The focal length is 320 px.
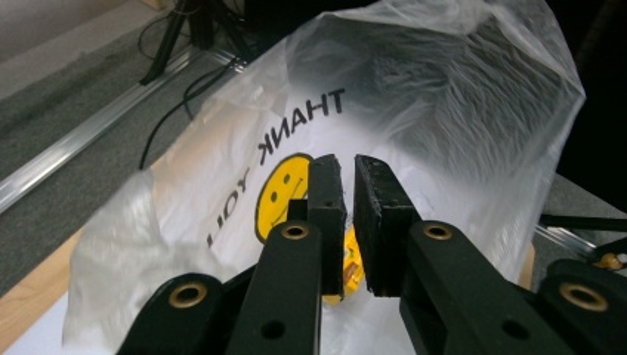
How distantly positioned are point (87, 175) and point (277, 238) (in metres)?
1.318

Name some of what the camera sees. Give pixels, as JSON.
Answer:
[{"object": "yellow smiley", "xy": [277, 197]}]

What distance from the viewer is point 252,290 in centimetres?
5.6

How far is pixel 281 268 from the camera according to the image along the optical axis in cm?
6.2

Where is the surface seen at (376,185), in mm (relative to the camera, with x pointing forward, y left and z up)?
(89, -18, -2)

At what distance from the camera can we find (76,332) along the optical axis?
1.132 ft

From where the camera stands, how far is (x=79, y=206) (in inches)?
41.99

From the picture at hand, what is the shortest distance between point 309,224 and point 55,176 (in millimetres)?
1356

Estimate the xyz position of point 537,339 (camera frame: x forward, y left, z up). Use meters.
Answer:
(0.046, -0.033, -0.024)

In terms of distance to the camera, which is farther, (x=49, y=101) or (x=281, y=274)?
(x=49, y=101)

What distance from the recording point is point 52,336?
34.1cm

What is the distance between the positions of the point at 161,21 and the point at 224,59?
0.388 metres

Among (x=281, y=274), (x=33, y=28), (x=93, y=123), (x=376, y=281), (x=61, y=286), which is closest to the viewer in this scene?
(x=281, y=274)

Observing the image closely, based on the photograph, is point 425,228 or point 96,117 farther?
point 96,117

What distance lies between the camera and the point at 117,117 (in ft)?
4.150

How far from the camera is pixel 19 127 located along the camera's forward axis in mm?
1162

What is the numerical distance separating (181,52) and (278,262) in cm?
170.0

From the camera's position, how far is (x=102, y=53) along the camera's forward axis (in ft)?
4.650
